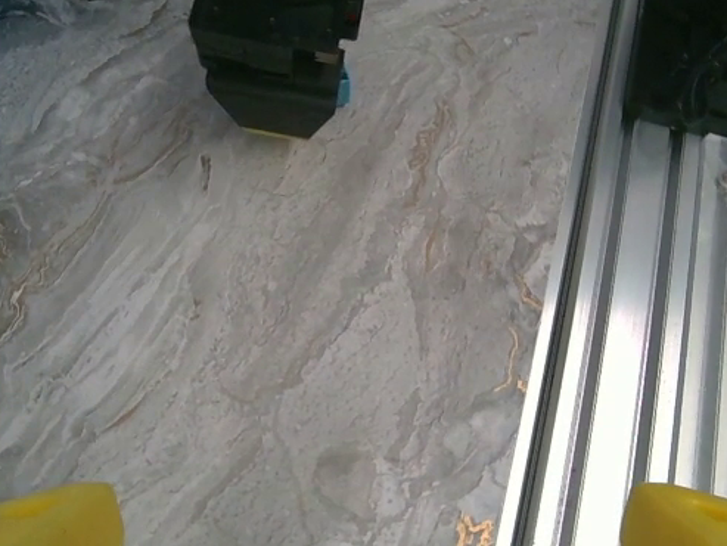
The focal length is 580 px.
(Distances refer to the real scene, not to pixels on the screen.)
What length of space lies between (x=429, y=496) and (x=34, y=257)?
0.23 m

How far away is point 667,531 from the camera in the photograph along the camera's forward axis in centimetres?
7.9

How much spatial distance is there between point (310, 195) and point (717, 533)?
0.893 feet

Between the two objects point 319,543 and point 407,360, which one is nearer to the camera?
point 319,543

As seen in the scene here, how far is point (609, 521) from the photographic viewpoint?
261 millimetres

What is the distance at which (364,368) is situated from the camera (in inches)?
11.15

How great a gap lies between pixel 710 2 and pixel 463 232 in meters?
0.21

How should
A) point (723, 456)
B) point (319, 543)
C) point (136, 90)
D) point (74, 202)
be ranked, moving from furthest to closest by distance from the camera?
point (136, 90) > point (74, 202) > point (723, 456) > point (319, 543)

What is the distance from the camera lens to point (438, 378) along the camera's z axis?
0.929 feet

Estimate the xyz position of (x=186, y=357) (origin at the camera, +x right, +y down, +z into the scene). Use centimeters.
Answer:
(-8.7, 4.2, 28.1)

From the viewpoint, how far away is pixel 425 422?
0.898ft

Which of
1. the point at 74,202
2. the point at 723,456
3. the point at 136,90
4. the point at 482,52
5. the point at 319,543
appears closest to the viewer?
the point at 319,543

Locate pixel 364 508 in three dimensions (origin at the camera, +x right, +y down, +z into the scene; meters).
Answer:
(0.001, 0.106, 0.257)

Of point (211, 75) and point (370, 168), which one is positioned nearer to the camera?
point (211, 75)

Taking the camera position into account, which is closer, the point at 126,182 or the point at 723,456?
the point at 723,456

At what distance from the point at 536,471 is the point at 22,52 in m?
0.38

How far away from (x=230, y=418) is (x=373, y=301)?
0.298 ft

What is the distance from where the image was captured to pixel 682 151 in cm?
34.8

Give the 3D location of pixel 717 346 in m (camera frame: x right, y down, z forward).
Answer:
(0.184, 0.038, 0.297)

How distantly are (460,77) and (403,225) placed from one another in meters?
0.11

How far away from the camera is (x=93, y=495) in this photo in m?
0.08

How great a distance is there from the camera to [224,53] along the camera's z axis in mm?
248

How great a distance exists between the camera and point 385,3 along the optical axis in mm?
381
